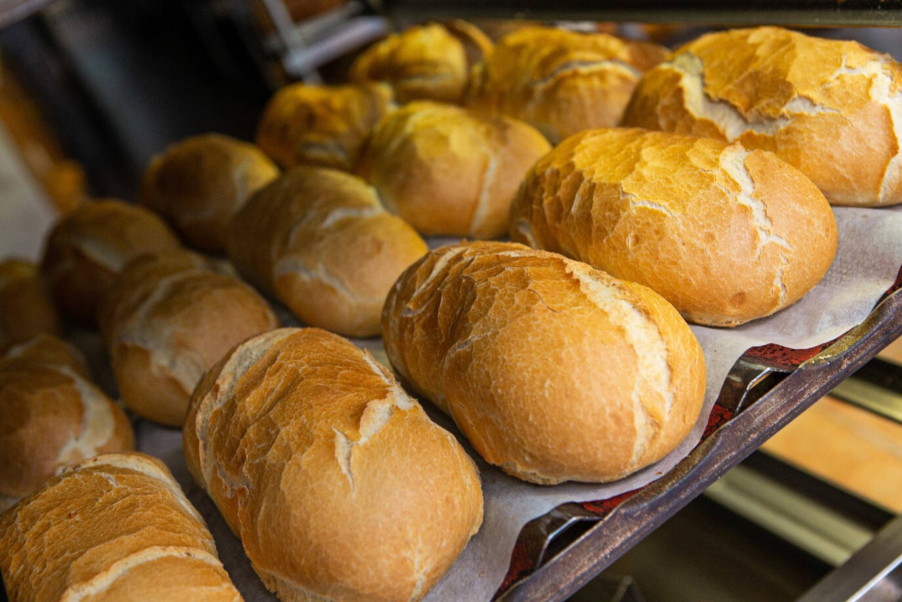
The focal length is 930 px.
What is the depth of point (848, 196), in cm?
53.0
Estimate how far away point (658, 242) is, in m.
0.497
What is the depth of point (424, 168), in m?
0.681
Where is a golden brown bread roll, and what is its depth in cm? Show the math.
Location: (681, 220)
Edge pixels: (524, 183), (832, 255)
Size in the image = √((832 - 524)² + (255 - 183)²) = 316 px
True size ≈ 17.0 cm
Distance from the camera = focal length · true size / size in the image = 930 · 17.0 / 316 = 50.0 cm
